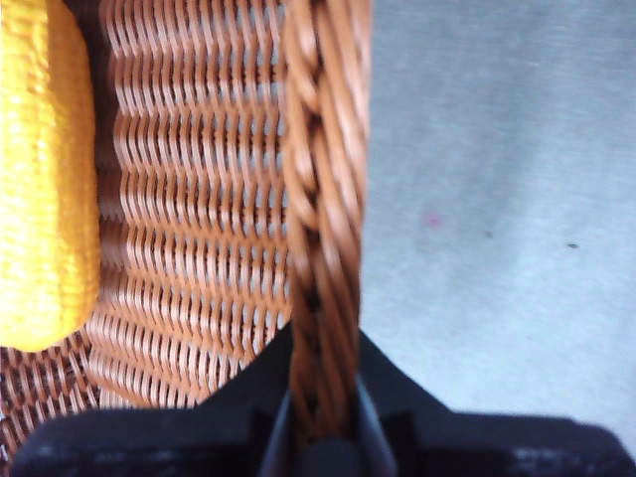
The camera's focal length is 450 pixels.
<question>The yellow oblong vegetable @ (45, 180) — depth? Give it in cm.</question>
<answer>17.8 cm</answer>
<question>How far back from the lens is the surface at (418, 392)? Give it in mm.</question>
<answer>88 mm</answer>
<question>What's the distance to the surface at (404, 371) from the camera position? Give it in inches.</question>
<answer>12.9 in</answer>
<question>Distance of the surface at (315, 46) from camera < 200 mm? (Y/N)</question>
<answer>Y</answer>
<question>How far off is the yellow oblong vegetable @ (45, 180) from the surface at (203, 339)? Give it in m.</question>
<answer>0.089 m</answer>
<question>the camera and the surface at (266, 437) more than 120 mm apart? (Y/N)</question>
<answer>N</answer>
